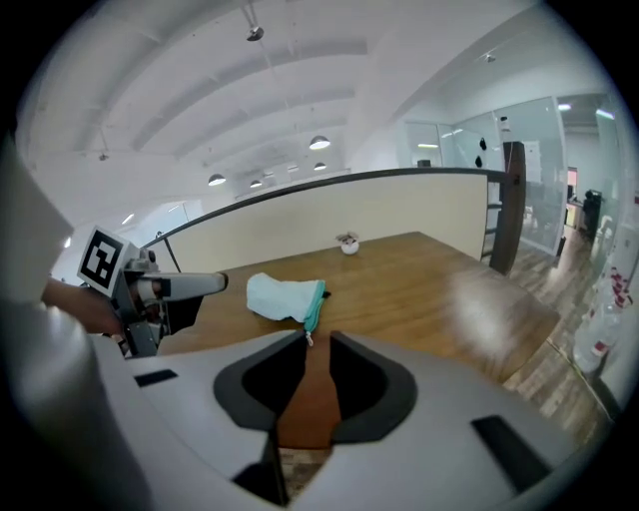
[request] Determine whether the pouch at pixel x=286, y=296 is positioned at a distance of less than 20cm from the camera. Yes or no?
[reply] No.
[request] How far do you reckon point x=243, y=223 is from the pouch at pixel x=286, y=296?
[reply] 44.3cm.
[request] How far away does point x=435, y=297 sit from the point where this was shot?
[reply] 25.4cm.
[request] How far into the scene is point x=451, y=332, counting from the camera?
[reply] 17.7cm.
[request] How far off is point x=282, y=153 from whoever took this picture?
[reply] 376.3cm.
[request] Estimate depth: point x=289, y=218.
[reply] 59.4cm.
